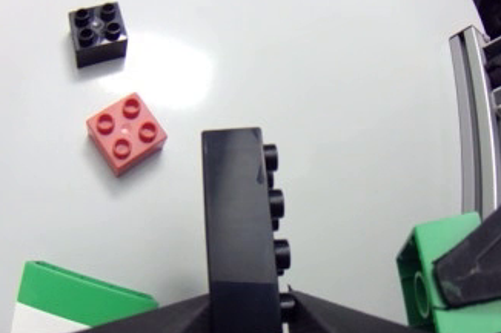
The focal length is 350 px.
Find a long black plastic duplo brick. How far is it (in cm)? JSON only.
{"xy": [240, 224], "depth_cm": 11.3}
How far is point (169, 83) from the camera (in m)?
0.197
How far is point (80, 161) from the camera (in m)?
0.171
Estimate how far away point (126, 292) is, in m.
0.158
